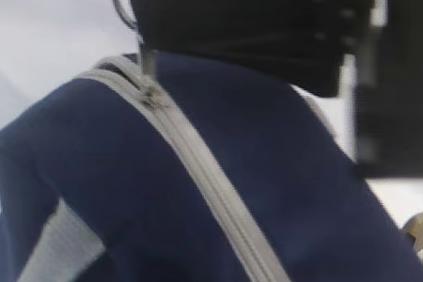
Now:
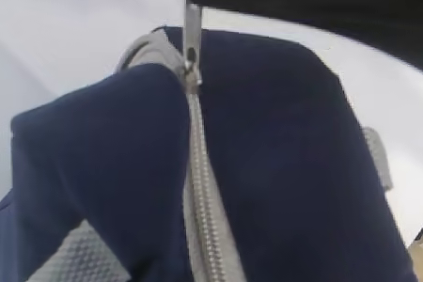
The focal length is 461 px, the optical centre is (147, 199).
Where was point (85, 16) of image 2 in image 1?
[70, 35]
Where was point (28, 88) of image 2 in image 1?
[17, 103]
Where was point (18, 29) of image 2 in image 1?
[6, 48]
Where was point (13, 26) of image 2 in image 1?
[2, 45]
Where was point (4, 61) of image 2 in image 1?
out of view
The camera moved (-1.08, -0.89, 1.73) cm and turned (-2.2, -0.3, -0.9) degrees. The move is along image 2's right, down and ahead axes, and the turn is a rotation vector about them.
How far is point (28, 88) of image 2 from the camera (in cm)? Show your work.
Match in image 1: (17, 103)
Lens distortion: small
Corrected for the turn = (17, 103) rotated by (2.2, 0.3, 0.9) degrees = (20, 82)
Parallax in x = 20 - 28 = -8 px, too small to triangulate
Depth by eye ≈ 33.9 cm
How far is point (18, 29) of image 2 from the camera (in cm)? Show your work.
Match in image 1: (6, 48)
Lens distortion: small
Corrected for the turn = (6, 48) rotated by (2.2, 0.3, 0.9) degrees = (9, 26)
Parallax in x = 9 - 18 = -9 px, too small to triangulate
Depth by eye ≈ 33.9 cm
